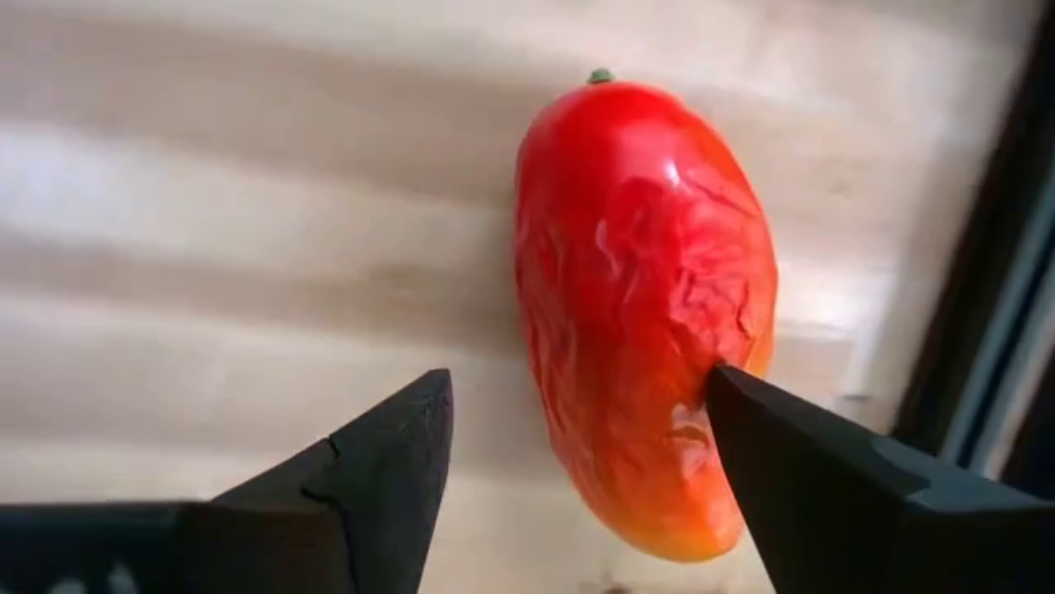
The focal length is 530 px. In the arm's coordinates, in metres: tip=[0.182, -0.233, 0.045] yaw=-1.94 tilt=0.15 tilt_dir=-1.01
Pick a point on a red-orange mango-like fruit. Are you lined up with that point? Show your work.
Red-orange mango-like fruit: pixel (648, 306)
Where the gripper would land: (590, 387)
Gap right in the image ≈ 0.010 m
Gap up in the image ≈ 0.018 m
Image right, in the arm's axes = (cos(yaw), sin(yaw)) = (cos(-1.94), sin(-1.94)) = (-0.361, -0.933)
Image up, in the arm's axes = (-sin(yaw), cos(yaw)) = (0.933, -0.361)
Move = gap right * image right + gap up * image up = 0.010 * (-0.361, -0.933) + 0.018 * (0.933, -0.361) = (0.013, -0.016) m
Goal = tip + move = (0.182, -0.233) + (0.013, -0.016) = (0.195, -0.249) m
Distance to move = sqrt(0.013^2 + (-0.016)^2) = 0.021 m
Lined up (within 0.02 m)? 0.021 >= 0.02, so no
